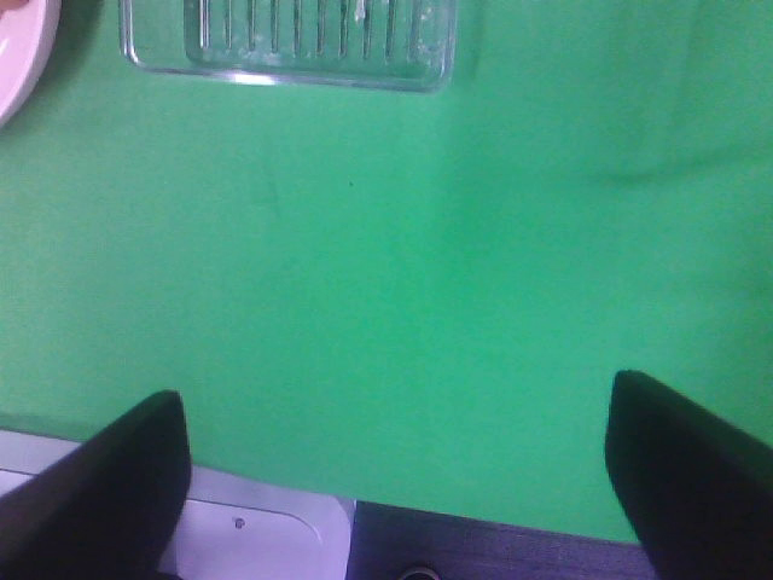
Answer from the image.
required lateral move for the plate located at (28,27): left
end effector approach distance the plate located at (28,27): 0.205 metres
